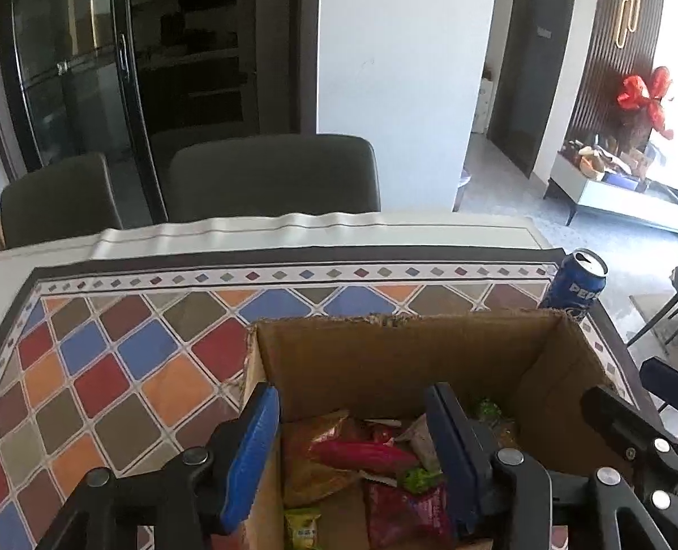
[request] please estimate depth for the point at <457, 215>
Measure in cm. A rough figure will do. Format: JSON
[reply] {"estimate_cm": 58}
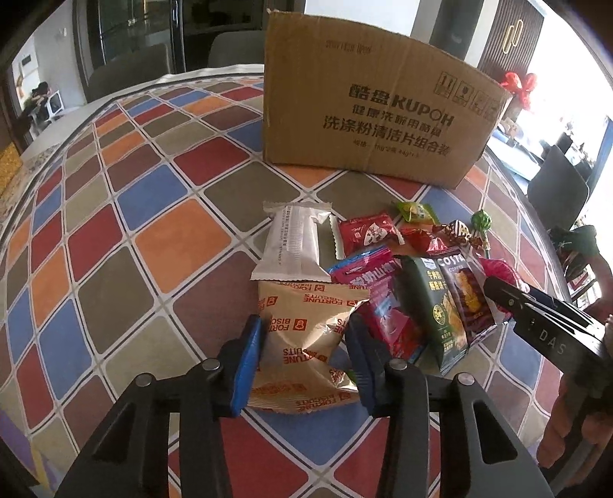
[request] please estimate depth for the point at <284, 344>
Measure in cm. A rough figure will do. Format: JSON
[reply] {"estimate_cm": 10}
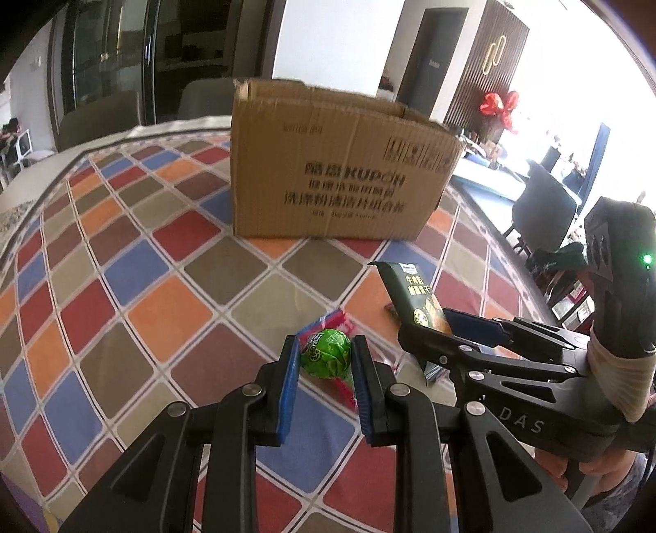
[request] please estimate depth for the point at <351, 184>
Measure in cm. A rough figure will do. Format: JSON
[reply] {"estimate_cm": 23}
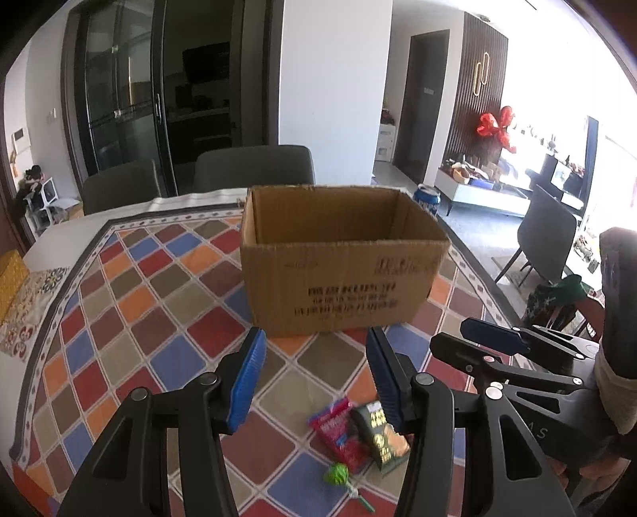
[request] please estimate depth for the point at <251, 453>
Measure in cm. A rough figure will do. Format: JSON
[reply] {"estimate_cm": 20}
